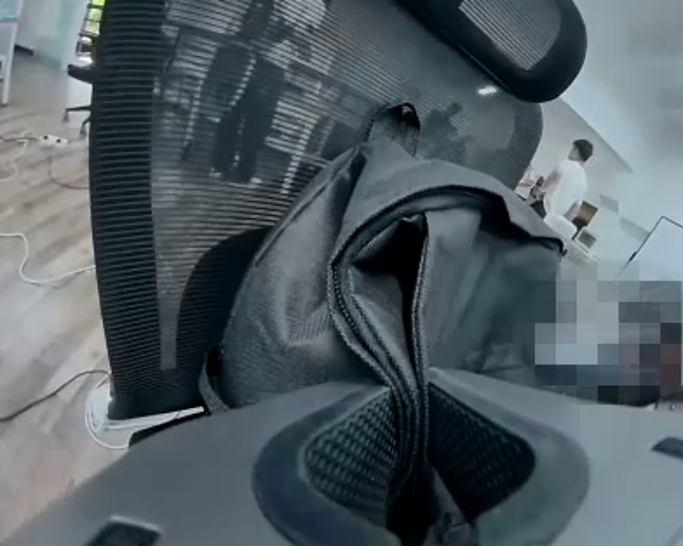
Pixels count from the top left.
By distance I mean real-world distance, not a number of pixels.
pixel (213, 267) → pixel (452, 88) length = 30.0 centimeters.
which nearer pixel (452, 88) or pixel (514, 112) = Pixel (452, 88).
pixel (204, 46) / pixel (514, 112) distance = 36.7 centimeters.
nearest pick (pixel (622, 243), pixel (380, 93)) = Pixel (380, 93).
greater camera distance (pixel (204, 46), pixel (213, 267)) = Pixel (213, 267).
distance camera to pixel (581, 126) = 208.8 centimeters.
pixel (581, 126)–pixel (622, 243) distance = 165.6 centimeters.
